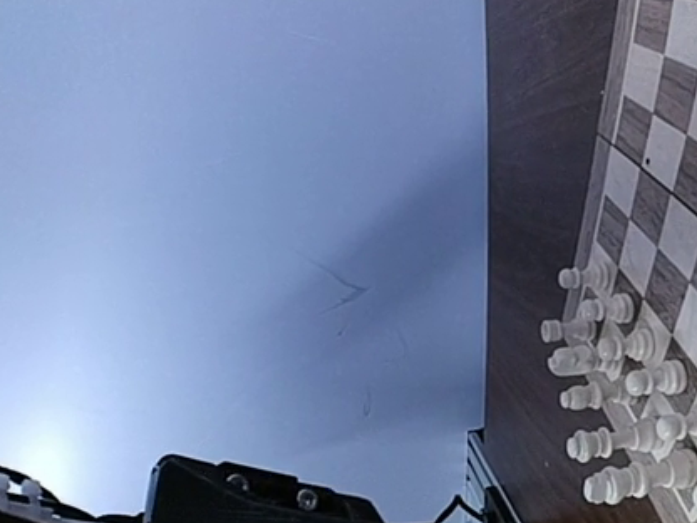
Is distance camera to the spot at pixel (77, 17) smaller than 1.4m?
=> Yes.
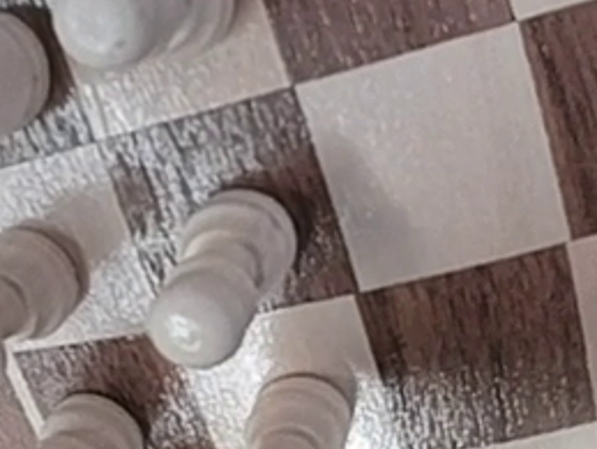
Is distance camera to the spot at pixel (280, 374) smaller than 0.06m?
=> No.
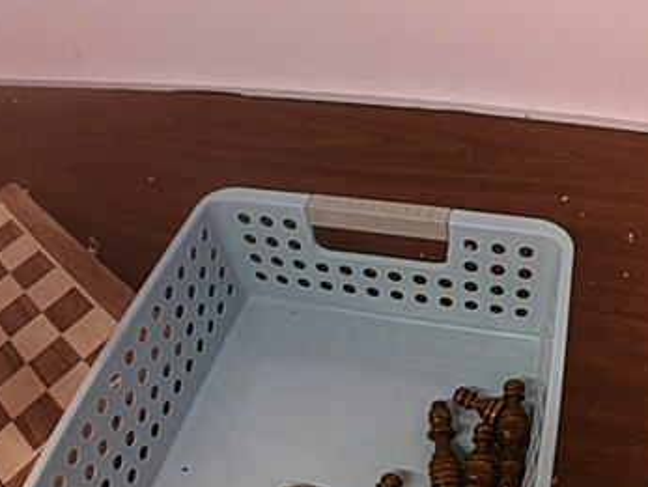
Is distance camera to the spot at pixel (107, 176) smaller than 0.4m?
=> No.
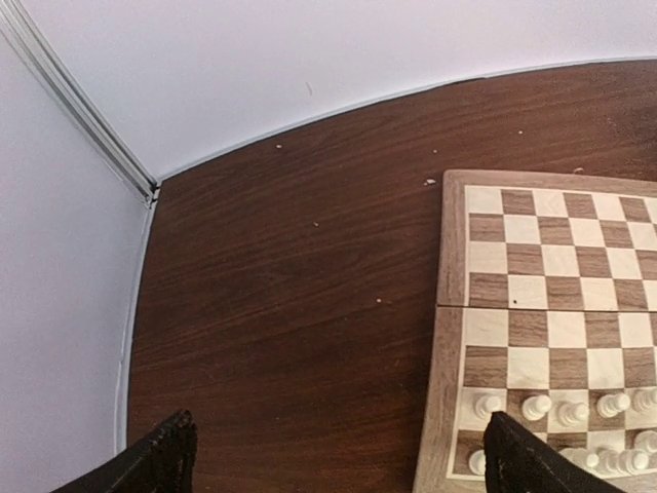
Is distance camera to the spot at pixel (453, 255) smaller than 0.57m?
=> Yes.
